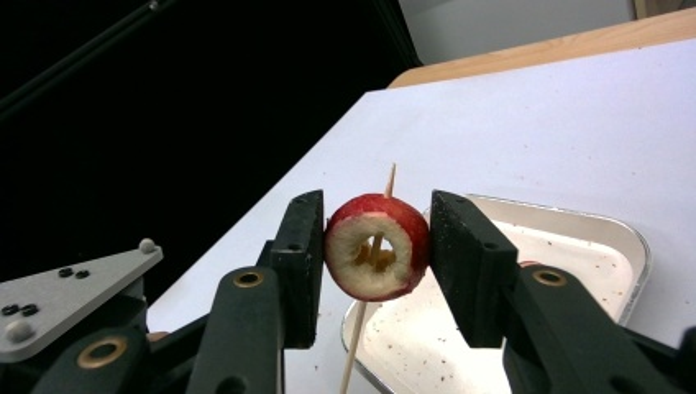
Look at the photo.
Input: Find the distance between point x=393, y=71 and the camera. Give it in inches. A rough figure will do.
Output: Estimated at 66in.
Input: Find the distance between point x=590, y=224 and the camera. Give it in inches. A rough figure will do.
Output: Estimated at 8in.
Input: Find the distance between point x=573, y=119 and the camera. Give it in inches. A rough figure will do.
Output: Estimated at 12in.
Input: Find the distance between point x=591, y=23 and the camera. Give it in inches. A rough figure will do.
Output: Estimated at 49in.
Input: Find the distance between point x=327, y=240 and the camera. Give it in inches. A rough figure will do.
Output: Estimated at 3in.
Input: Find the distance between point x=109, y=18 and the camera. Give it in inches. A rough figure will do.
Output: Estimated at 41in.
